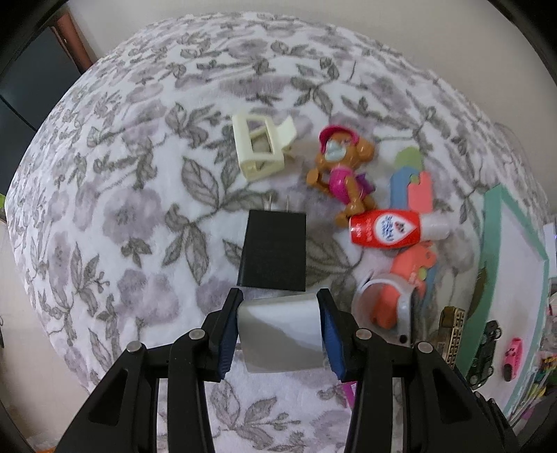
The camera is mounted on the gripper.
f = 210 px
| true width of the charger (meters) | 0.039 |
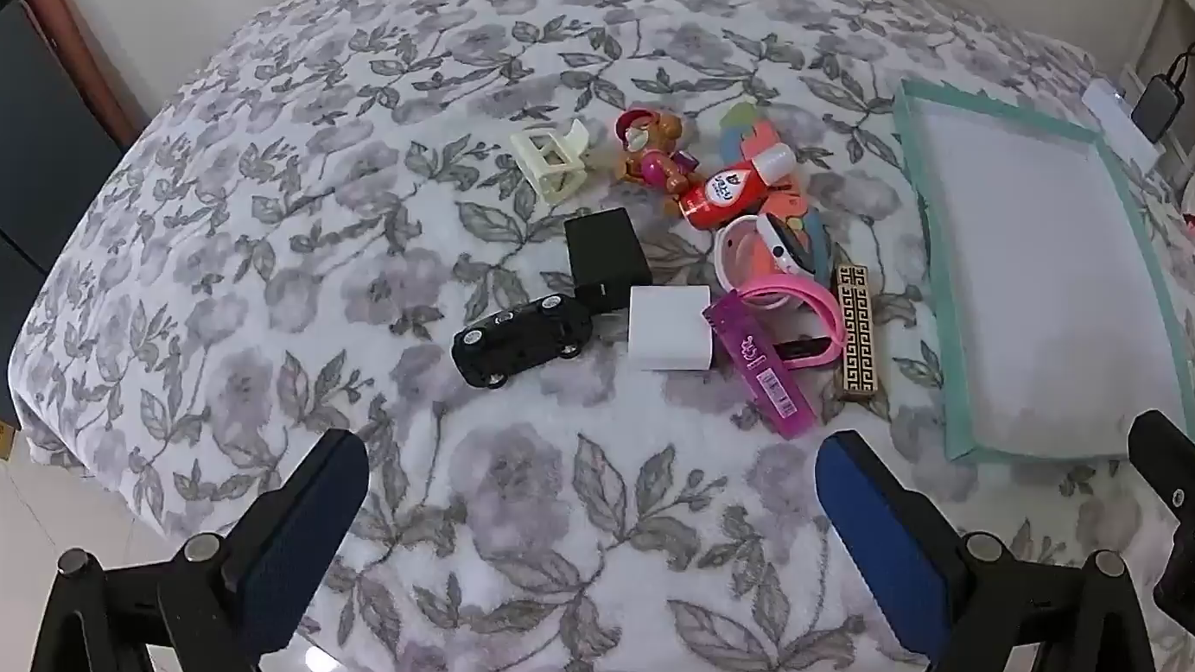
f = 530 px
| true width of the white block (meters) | 0.041 |
